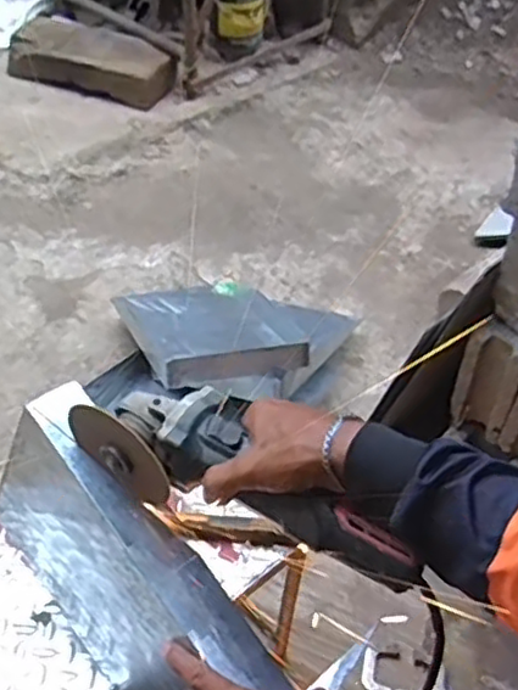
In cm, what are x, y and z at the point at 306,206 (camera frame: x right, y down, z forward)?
(12.2, -34.3, 211.9)

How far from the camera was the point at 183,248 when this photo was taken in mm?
1950

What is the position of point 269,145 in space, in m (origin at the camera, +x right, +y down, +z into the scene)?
(0.028, -0.544, 2.342)

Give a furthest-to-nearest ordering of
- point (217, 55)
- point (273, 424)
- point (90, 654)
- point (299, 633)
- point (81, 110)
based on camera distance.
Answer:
1. point (217, 55)
2. point (81, 110)
3. point (299, 633)
4. point (90, 654)
5. point (273, 424)

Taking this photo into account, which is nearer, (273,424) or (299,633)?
(273,424)

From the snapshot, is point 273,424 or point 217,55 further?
point 217,55

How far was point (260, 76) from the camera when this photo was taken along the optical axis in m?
2.560

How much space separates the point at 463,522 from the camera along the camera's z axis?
1.510ft

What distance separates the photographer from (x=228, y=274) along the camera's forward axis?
6.135 feet

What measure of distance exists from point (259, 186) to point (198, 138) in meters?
0.274

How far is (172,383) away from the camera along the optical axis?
128.6 centimetres

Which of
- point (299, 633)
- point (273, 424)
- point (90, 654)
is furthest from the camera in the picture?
point (299, 633)

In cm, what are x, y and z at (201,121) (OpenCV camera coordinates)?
(-16.7, -61.8, 237.2)

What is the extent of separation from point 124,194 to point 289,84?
759mm

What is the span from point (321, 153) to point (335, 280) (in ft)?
1.811

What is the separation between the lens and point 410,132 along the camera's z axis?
246.1 cm

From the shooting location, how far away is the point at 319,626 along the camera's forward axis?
1164 mm

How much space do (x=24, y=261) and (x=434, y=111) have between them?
139.2cm

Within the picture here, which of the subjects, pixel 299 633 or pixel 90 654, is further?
pixel 299 633

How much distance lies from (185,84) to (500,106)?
1.012m

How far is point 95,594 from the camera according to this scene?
82.2 centimetres

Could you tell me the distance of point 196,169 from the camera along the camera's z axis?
2.211m

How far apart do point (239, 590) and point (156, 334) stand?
695mm
